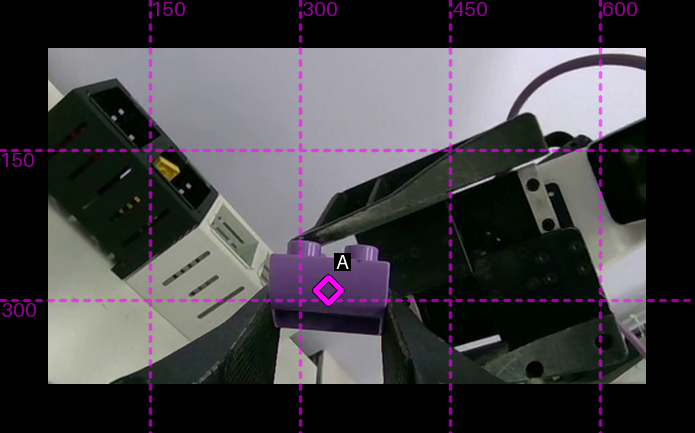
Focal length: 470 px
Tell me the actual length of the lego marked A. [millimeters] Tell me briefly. Roughly 31 millimeters.
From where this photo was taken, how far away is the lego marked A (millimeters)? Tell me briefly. It's about 122 millimeters away.
